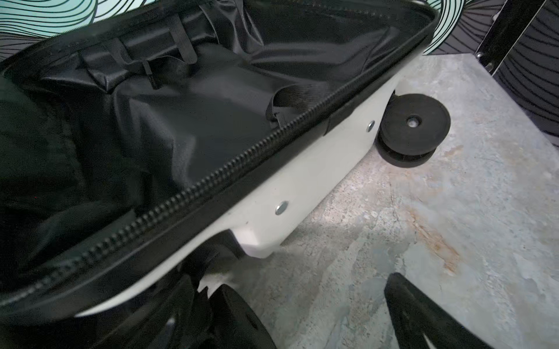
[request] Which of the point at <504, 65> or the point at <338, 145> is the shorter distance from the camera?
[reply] the point at <338, 145>
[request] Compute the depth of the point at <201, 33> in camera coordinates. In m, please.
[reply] 0.322 m
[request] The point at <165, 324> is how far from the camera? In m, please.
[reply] 0.082 m
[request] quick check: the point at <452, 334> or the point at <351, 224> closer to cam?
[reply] the point at <452, 334>
